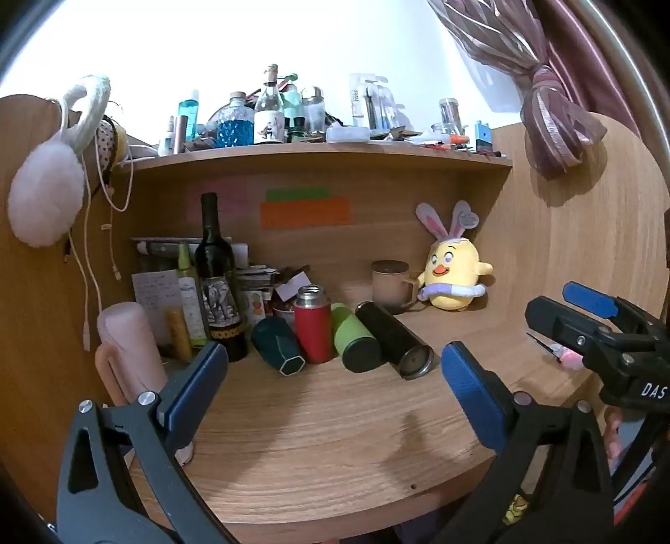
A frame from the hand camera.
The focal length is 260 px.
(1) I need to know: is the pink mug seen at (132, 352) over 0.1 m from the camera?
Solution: Yep
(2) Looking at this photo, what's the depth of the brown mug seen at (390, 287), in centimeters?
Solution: Roughly 58.2 cm from the viewpoint.
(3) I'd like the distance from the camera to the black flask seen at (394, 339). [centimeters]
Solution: I'd estimate 39.0 cm.
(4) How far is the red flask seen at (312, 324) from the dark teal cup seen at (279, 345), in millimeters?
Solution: Around 64 mm, point to point.
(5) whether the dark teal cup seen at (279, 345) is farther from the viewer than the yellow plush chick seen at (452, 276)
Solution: Nope
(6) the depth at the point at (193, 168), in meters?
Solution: It's about 0.372 m away.
